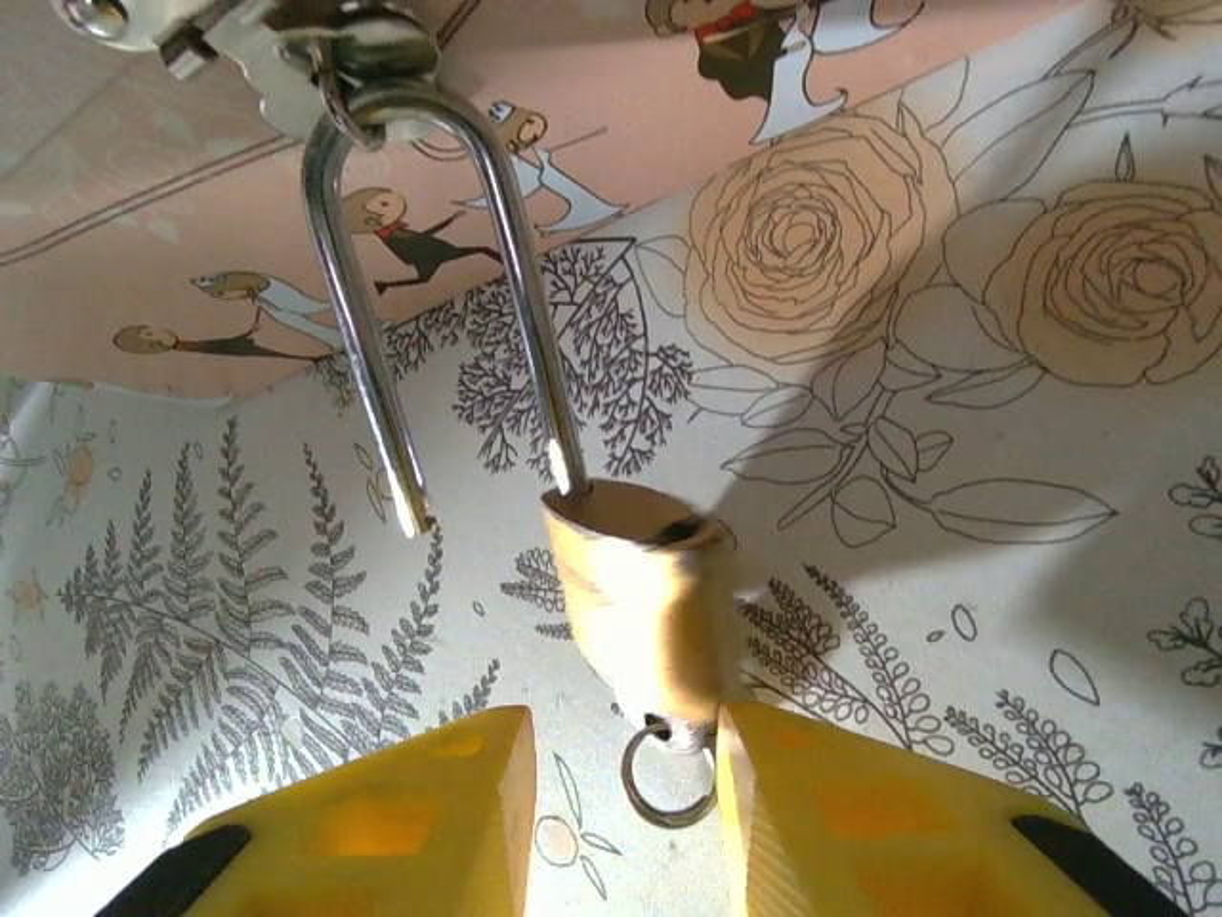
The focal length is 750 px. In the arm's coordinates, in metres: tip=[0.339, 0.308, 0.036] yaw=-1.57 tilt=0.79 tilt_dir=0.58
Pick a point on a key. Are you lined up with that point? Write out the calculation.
Key: pixel (667, 734)
Spot straight below the gripper: (675, 722)
Gap right in the picture ≈ -0.003 m
Gap up in the picture ≈ -0.003 m
Picture right, in the arm's axes = (cos(yaw), sin(yaw)) = (cos(-1.57), sin(-1.57)) = (0.001, -1.000)
Picture up, in the arm's axes = (-sin(yaw), cos(yaw)) = (1.000, 0.001)
Move = gap right × picture right + gap up × picture up = -0.003 × (0.001, -1.000) + (-0.003) × (1.000, 0.001) = (-0.003, 0.003) m
New position = tip + move = (0.339, 0.308) + (-0.003, 0.003) = (0.336, 0.311) m
Distance to move = √((-0.003)² + 0.003²) = 0.004 m
Lined up (within 0.02 m)? 0.004 < 0.02, so yes
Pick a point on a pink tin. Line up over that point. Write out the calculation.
Pink tin: pixel (631, 115)
Spot straight below the gripper: (675, 722)
Gap right in the picture ≈ 0.002 m
Gap up in the picture ≈ 0.085 m
Picture right, in the arm's axes = (cos(yaw), sin(yaw)) = (cos(-1.57), sin(-1.57)) = (0.001, -1.000)
Picture up, in the arm's axes = (-sin(yaw), cos(yaw)) = (1.000, 0.001)
Move = gap right × picture right + gap up × picture up = 0.002 × (0.001, -1.000) + 0.085 × (1.000, 0.001) = (0.085, -0.002) m
New position = tip + move = (0.339, 0.308) + (0.085, -0.002) = (0.424, 0.306) m
Distance to move = √(0.085² + (-0.002)²) = 0.085 m
Lined up before moving (within 0.02 m)? 0.085 ≥ 0.02, so no
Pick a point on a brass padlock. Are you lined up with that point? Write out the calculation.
Brass padlock: pixel (640, 595)
Spot straight below the gripper: (675, 722)
Gap right in the picture ≈ 0.006 m, ignoring height (the point only appears left of the landing spot because of the viewpoint)
Gap up in the picture ≈ 0.018 m
Picture right, in the arm's axes = (cos(yaw), sin(yaw)) = (cos(-1.57), sin(-1.57)) = (0.001, -1.000)
Picture up, in the arm's axes = (-sin(yaw), cos(yaw)) = (1.000, 0.001)
Move = gap right × picture right + gap up × picture up = 0.006 × (0.001, -1.000) + 0.018 × (1.000, 0.001) = (0.018, -0.006) m
New position = tip + move = (0.339, 0.308) + (0.018, -0.006) = (0.357, 0.302) m
Distance to move = √(0.018² + (-0.006)²) = 0.019 m
Lined up (within 0.02 m)? 0.019 < 0.02, so yes
